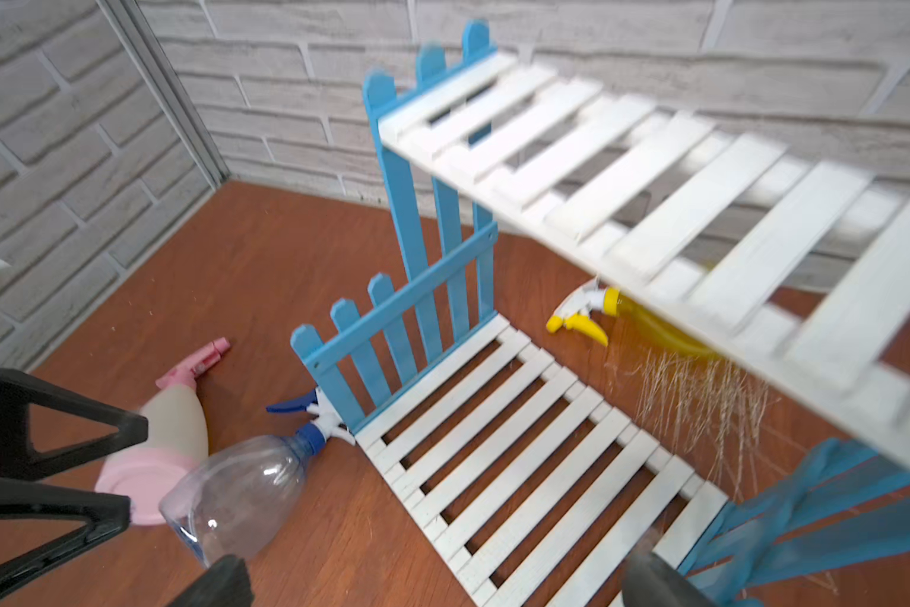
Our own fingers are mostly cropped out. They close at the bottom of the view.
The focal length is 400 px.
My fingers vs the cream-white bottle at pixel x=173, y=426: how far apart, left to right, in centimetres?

Left: 28.0 cm

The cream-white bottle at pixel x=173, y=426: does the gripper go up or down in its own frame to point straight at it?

Down

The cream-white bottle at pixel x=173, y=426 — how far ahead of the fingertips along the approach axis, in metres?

0.275 m

